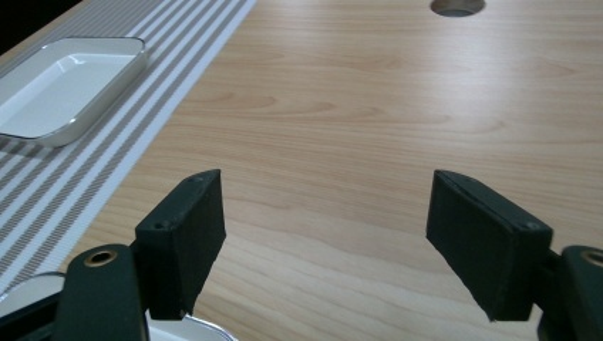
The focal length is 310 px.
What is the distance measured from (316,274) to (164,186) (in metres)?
0.126

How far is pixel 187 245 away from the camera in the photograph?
2.90 inches

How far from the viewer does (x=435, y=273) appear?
153mm

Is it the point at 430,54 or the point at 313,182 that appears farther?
the point at 430,54

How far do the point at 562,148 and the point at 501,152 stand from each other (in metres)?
0.034

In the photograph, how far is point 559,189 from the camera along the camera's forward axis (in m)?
0.168

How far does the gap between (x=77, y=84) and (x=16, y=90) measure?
7.1 centimetres

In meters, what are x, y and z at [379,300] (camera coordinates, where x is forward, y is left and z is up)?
(0.151, -0.039, -0.063)

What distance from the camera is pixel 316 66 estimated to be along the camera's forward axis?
0.902 feet

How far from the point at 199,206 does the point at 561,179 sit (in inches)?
7.67

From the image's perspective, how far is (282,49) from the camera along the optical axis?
30.2 centimetres

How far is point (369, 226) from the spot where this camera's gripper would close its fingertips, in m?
0.073

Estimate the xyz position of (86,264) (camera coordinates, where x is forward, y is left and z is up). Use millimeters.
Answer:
(63, 44, -19)

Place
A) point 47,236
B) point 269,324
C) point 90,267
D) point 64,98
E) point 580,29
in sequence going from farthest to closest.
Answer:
1. point 64,98
2. point 580,29
3. point 47,236
4. point 269,324
5. point 90,267

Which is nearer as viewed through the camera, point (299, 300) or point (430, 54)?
point (299, 300)

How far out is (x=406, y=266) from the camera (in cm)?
15.8

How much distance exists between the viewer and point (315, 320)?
0.150m

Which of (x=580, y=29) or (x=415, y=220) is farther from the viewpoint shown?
(x=580, y=29)

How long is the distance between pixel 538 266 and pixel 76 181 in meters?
0.283

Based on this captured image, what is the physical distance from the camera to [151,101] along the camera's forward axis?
0.285 meters

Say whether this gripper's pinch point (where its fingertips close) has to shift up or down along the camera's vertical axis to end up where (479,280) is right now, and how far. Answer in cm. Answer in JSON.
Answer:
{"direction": "down", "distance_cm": 1.9}

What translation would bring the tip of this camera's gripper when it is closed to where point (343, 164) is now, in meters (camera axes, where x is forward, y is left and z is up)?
(0.091, -0.019, 0.013)

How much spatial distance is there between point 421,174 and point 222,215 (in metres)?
0.132

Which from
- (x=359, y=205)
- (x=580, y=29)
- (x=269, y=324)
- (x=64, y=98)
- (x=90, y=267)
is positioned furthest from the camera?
(x=64, y=98)

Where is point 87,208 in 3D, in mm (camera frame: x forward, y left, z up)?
(218, 151, -26)

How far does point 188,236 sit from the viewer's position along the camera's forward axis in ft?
0.244

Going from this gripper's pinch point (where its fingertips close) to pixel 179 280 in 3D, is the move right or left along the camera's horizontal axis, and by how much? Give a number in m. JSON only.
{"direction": "left", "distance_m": 0.037}
